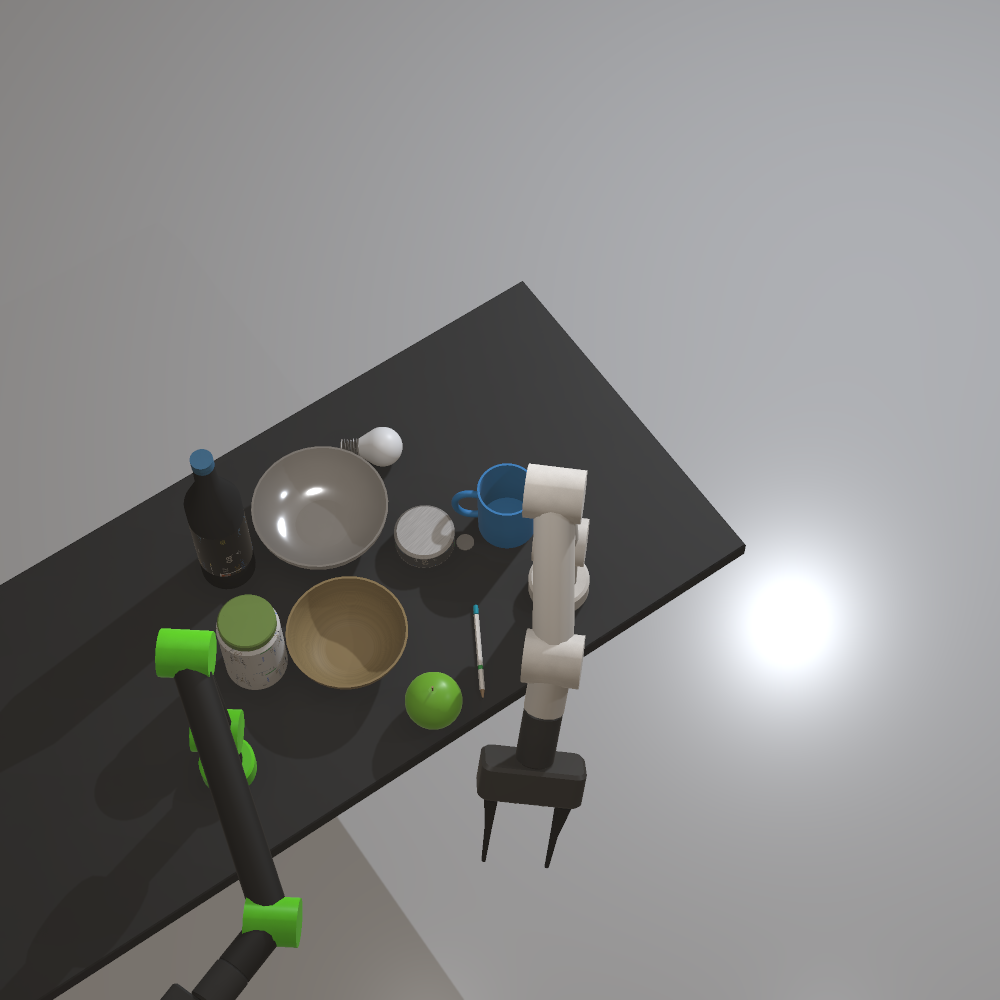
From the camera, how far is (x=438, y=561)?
3.01m

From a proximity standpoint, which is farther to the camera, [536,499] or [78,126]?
[78,126]

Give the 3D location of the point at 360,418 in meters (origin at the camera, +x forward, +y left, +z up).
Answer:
(3.134, 0.203, 0.119)

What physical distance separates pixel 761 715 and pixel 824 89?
1.37 metres

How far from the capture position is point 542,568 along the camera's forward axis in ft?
8.36

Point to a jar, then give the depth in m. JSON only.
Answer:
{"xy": [251, 642], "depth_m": 2.814}

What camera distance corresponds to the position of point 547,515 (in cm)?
253.9

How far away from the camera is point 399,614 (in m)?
2.93

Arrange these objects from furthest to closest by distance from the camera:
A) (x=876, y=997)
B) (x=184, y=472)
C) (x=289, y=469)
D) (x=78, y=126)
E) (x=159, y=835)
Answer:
(x=78, y=126)
(x=184, y=472)
(x=876, y=997)
(x=289, y=469)
(x=159, y=835)

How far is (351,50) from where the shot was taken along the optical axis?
4379mm

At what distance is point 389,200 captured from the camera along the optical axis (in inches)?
165.35

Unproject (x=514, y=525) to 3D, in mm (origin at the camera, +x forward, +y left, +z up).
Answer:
(2973, -20, -35)

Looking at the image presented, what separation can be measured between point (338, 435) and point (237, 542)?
0.29 m

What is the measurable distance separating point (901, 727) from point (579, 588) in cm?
94.8

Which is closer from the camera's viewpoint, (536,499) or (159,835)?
(536,499)

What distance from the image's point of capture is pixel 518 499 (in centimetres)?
306.2

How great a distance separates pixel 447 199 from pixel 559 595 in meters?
1.80

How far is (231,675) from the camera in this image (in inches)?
114.74

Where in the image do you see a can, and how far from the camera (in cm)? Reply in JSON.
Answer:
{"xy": [424, 536], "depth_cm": 300.1}
